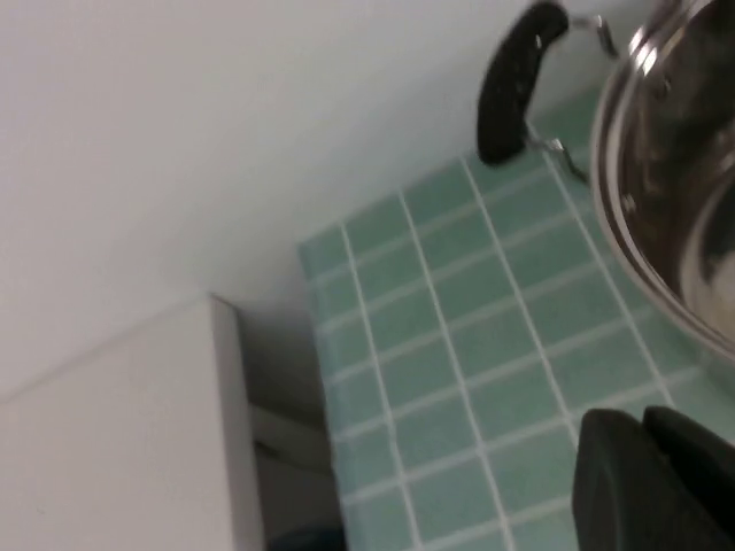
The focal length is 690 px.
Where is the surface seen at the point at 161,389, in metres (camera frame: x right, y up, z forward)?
(-0.165, -0.080, 0.568)

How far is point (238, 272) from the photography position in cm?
54.0

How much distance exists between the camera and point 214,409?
53.2 cm

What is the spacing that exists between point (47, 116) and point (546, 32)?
0.27 meters

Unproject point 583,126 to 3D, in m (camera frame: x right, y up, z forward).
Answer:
(0.145, 0.109, 0.464)

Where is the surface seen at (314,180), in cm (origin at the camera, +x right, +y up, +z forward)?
(-3.4, 7.5, 47.1)

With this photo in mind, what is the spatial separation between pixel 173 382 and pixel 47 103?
25.9 cm

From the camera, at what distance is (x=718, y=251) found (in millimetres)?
371

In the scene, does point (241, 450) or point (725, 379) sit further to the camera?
point (241, 450)

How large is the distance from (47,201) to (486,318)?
0.926 ft

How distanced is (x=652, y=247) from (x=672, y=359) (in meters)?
0.07

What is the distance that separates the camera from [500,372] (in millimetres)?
417

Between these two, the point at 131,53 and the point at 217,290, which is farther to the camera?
the point at 217,290

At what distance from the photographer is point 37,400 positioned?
64.0 cm

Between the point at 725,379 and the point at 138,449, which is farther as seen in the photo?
the point at 138,449

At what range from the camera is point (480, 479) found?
0.39m

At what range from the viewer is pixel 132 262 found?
503 mm

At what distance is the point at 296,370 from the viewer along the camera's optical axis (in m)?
0.69

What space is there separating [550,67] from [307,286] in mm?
231

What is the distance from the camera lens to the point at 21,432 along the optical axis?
0.63 m

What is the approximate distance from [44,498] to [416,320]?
35.3cm
